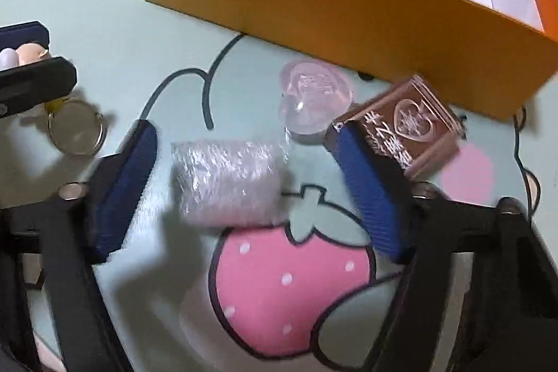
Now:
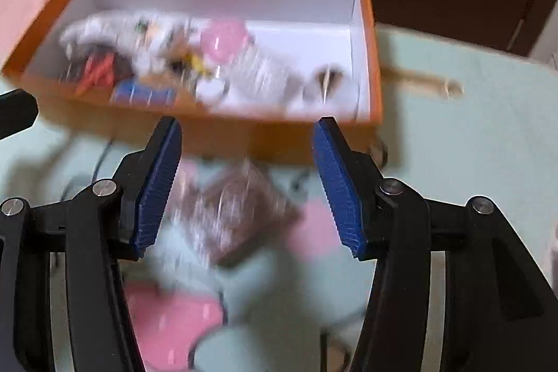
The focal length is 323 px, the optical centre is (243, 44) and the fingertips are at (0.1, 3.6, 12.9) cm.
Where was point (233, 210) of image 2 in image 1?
[411, 124]
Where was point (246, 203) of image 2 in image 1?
[427, 117]
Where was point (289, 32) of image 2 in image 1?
out of view
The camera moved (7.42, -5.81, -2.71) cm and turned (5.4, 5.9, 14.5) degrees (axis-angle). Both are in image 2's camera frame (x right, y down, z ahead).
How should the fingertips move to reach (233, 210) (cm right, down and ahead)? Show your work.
In image 1: (411, 124)
Lens distortion: too large to triangulate
Depth ~ 15.3 cm
Right of the camera ~ -0.5 cm
Down from the camera ~ 8.7 cm
Offset = (right, down, depth) - fingertips = (-0.5, 8.7, 15.3) - (0.1, 3.6, 12.9) = (-0.6, 5.1, 2.4) cm
Between the fingers? no
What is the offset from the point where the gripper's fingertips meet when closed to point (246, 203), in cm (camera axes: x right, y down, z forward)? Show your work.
In image 1: (427, 117)
Lens distortion: too large to triangulate
Depth ~ 15.5 cm
Right of the camera ~ 0.1 cm
Down from the camera ~ 8.3 cm
Offset = (right, down, depth) - fingertips = (0.1, 8.3, 15.5) - (0.1, 3.6, 12.9) = (0.0, 4.7, 2.6) cm
Between the fingers? no
